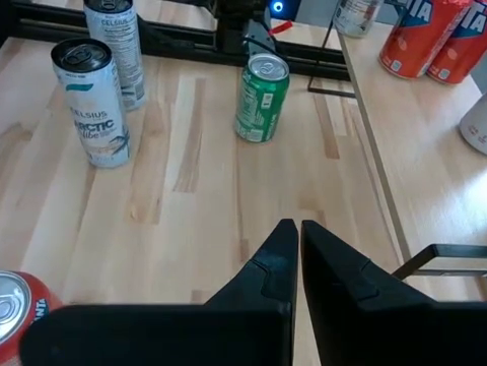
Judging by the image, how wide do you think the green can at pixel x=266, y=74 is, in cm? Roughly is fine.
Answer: 6 cm
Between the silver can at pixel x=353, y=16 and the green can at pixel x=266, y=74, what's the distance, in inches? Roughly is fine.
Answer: The distance is about 6 in.
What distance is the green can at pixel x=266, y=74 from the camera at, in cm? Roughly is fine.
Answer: That's 42 cm.
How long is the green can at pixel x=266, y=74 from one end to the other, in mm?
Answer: Estimated 127 mm.
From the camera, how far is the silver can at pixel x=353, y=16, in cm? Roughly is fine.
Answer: Close to 46 cm.
